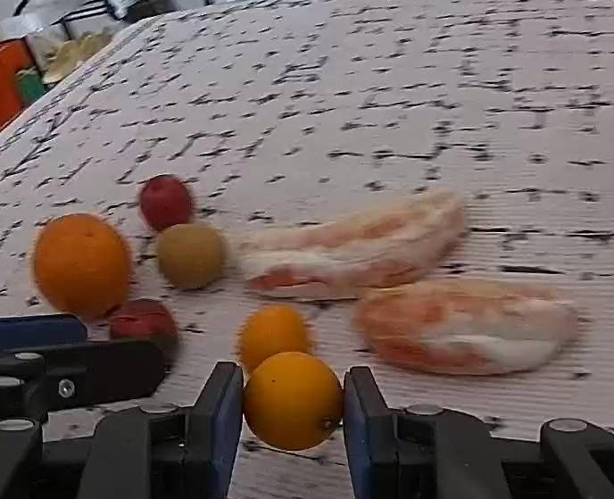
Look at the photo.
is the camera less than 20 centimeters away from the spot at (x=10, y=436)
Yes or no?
Yes
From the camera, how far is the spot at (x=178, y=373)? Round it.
22 centimeters
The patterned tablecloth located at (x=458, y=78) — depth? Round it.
32 centimeters
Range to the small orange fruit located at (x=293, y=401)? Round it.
13 centimeters
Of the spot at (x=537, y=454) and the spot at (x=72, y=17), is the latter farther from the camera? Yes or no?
Yes
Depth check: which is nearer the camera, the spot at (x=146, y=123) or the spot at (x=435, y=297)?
The spot at (x=435, y=297)
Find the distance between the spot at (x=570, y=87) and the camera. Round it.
29 centimeters
